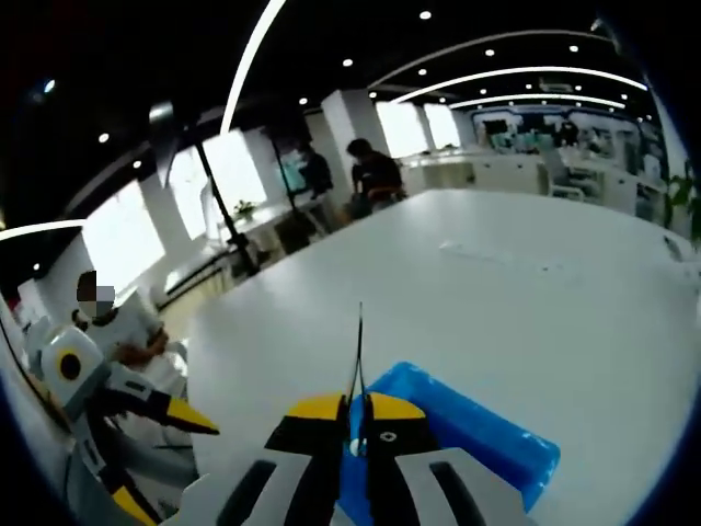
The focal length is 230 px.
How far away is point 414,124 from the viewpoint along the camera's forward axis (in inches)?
172.76

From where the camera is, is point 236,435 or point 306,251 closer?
point 236,435

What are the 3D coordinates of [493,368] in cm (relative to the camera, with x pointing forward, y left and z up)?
(21.0, -15.6, -9.7)

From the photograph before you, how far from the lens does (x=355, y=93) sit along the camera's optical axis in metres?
3.001

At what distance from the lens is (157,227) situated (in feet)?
9.683

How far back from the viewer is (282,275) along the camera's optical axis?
2.072 feet

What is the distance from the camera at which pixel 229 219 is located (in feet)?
2.558

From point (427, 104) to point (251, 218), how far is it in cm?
510.3

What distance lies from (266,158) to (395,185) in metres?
2.892

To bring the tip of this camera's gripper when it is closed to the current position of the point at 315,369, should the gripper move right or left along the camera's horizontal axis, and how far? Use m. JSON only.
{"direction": "left", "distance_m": 0.054}

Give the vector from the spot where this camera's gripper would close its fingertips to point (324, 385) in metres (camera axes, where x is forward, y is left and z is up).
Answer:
(0.141, 0.039, -0.067)

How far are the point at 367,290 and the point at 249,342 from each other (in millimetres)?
242

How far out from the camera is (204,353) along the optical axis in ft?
1.303

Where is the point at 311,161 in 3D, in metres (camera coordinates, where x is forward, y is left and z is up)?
(2.178, 0.434, 1.257)

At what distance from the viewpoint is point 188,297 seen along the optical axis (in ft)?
11.029

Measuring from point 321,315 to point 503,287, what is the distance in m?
0.313

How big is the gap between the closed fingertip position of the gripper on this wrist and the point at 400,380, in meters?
0.086

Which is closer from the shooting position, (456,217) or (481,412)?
(481,412)

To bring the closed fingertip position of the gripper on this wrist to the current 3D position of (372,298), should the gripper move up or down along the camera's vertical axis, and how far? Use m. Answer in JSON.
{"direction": "up", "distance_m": 0.032}

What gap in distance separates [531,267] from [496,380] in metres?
0.250

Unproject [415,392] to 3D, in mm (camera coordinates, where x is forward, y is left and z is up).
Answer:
(202, -61, -109)

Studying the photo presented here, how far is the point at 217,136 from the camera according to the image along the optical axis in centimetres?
299.5

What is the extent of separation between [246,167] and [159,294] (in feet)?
9.488

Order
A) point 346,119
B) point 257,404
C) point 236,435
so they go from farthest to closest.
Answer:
point 346,119
point 257,404
point 236,435

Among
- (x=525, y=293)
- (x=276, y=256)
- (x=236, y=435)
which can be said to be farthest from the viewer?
(x=276, y=256)

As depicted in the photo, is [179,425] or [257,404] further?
[257,404]

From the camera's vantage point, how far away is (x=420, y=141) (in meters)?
4.570
